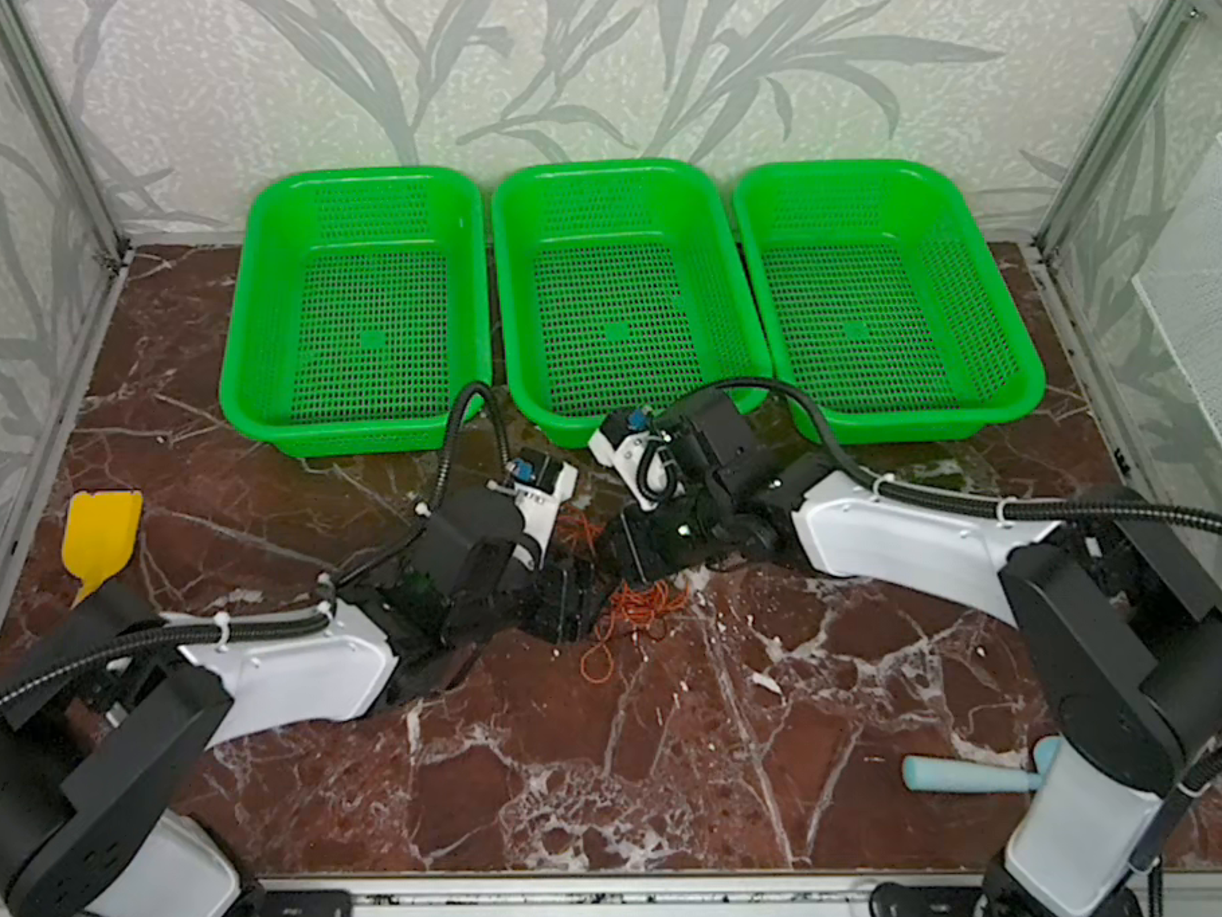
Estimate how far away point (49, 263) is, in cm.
114.7
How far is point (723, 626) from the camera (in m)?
0.921
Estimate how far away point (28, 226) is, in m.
1.112
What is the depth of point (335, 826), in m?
0.810
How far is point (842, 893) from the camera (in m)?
0.793
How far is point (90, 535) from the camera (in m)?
0.971
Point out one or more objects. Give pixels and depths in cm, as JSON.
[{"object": "orange cable", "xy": [677, 629], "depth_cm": 92.0}]
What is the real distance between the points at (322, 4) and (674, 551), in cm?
65.7
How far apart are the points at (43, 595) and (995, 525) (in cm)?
83.7
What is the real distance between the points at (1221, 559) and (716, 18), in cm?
75.0
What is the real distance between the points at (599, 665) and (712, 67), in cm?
64.7
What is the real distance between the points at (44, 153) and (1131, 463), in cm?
124.9
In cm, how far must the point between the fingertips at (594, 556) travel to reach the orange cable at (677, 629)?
10.4
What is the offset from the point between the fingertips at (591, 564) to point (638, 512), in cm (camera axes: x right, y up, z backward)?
3.7, 5.7, 5.5
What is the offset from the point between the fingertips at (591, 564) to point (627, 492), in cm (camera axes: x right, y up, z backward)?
2.9, 7.2, 4.3
